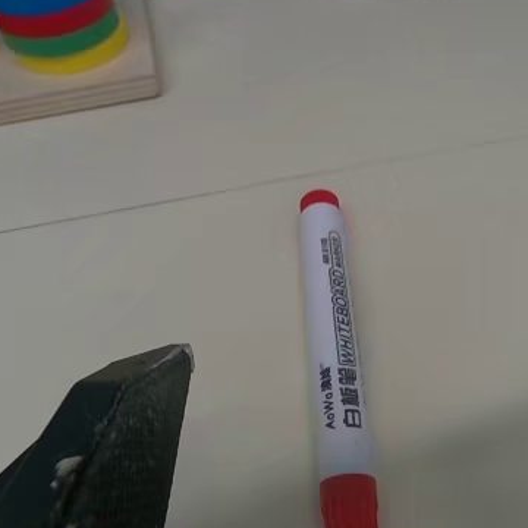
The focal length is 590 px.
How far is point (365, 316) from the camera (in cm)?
17.4
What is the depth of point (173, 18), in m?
0.29
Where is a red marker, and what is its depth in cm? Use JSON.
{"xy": [345, 440], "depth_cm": 14.9}
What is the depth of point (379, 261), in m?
0.19
